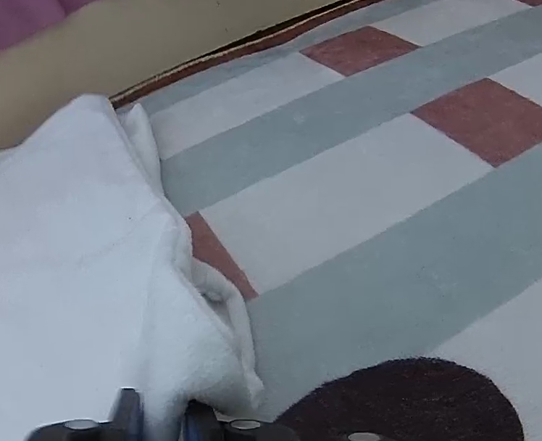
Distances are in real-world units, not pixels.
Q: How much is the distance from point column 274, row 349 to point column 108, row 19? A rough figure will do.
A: ~0.30 m.
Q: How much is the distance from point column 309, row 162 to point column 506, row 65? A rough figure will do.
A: ~0.17 m.
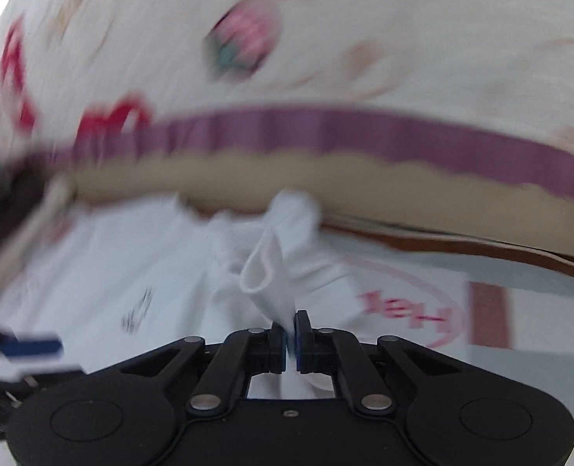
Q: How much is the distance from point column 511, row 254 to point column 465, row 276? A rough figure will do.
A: ~0.07 m.
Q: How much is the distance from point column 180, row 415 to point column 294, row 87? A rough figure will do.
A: ~0.25 m.
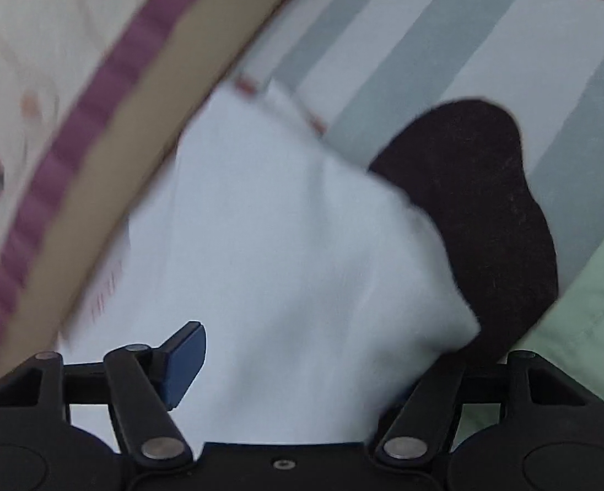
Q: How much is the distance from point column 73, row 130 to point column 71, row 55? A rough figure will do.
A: ~0.09 m.
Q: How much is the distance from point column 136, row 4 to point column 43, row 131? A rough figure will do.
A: ~0.17 m.
